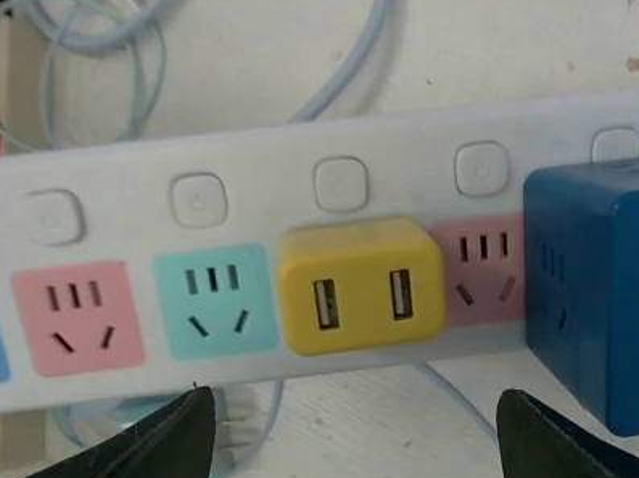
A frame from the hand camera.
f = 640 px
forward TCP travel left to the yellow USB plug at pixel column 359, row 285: 1 in
